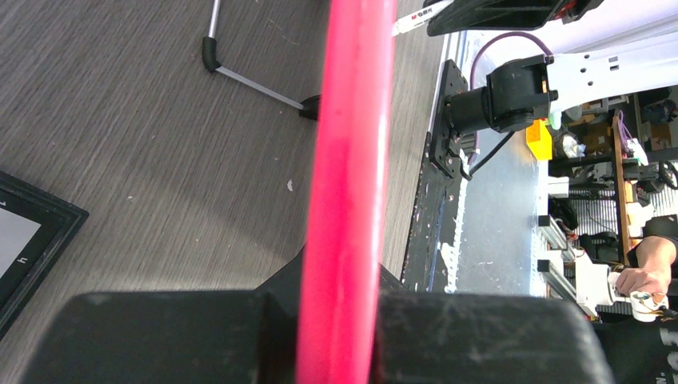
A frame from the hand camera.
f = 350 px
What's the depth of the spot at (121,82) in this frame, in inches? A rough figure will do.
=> 9 in
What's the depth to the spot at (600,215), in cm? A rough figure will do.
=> 343 cm
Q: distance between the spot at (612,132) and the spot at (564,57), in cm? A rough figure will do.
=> 292 cm
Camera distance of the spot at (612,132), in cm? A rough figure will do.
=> 267 cm
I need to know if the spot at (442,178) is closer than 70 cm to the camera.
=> Yep
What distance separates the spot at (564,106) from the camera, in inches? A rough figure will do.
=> 17 in
